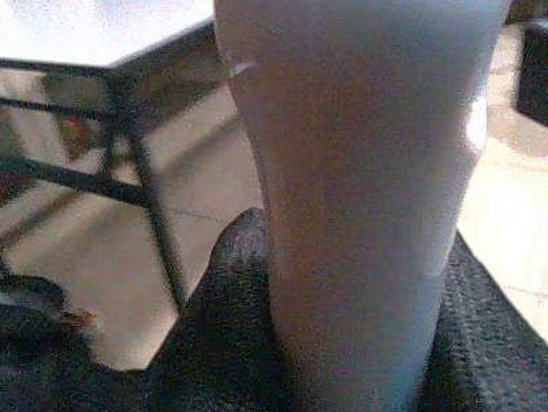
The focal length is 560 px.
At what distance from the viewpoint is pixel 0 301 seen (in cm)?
94.7

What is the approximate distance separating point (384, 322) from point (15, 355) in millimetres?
968

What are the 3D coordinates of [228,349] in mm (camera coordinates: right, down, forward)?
(-5, 16, 63)

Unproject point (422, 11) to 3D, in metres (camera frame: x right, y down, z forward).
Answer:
(0.016, -0.021, 0.060)

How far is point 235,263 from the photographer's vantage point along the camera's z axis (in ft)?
0.232

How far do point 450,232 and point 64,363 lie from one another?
947mm

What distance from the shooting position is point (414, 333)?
0.061 m

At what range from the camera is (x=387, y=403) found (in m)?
0.065

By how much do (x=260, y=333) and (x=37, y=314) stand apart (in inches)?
38.89

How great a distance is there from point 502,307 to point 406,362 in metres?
0.016

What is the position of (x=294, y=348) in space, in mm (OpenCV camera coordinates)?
(2, 16, 63)

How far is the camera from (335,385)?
0.063m

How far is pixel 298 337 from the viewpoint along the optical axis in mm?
62

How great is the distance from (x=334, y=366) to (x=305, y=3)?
4.0 centimetres

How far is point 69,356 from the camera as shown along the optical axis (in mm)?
912

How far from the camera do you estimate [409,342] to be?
0.061 meters

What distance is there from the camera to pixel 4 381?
86.7cm
